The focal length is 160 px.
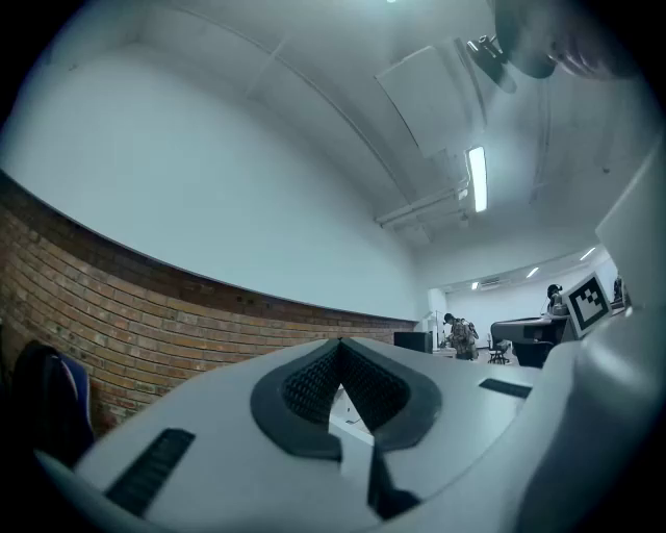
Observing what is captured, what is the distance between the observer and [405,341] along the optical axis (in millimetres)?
1715

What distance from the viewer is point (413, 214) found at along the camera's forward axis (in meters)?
2.160

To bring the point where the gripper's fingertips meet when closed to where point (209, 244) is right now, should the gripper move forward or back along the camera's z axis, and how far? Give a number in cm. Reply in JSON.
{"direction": "forward", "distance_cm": 58.6}

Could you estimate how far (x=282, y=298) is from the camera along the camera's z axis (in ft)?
3.159

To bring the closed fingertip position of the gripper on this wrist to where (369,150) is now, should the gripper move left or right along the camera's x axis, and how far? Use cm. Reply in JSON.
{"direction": "right", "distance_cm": 40.8}

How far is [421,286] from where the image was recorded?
3.325 metres

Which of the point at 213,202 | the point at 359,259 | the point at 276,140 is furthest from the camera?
the point at 359,259

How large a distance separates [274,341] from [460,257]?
3775 millimetres

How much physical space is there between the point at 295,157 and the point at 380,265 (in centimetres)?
168.0

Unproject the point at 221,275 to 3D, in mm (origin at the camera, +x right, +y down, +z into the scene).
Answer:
(-595, 57, 714)

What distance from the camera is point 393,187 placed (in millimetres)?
2157

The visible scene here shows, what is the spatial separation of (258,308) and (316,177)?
4.485ft

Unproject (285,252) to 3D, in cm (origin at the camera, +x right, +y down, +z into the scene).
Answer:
(-34.4, -8.3, 105.7)

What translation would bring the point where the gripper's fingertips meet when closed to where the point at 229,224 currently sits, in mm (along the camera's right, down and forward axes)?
(-621, -286, 686)

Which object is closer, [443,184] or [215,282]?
[215,282]

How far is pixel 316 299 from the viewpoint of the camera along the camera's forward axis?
1168mm

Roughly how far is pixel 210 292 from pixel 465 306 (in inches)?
270.31

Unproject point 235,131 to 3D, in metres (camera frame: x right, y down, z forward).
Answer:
(-0.777, -1.039, 0.881)

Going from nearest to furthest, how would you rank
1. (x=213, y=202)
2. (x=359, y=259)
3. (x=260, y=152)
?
(x=213, y=202) → (x=260, y=152) → (x=359, y=259)

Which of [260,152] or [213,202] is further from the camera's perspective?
[260,152]

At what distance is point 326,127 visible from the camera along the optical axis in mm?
1407

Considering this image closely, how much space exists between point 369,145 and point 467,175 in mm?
1234

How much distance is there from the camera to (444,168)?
1.835 m

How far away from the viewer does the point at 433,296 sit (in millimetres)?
3647

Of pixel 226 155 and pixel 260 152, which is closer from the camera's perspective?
pixel 226 155

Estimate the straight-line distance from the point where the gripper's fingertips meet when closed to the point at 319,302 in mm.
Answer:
1108

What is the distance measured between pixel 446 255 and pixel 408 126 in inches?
118.42
